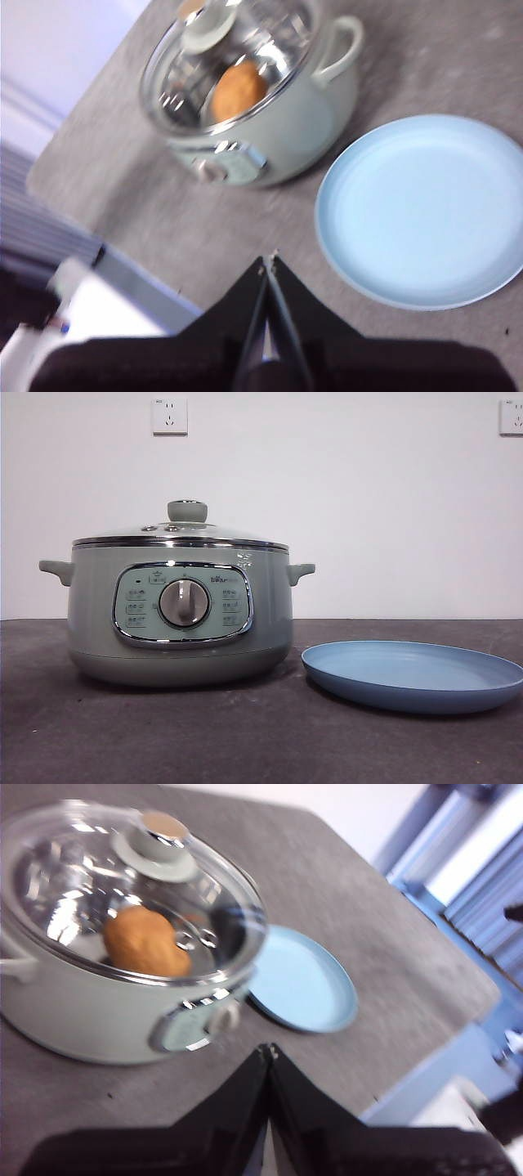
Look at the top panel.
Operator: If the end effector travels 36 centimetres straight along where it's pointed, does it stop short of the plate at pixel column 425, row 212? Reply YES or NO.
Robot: NO
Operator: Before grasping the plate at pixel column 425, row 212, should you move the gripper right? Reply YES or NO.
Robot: YES
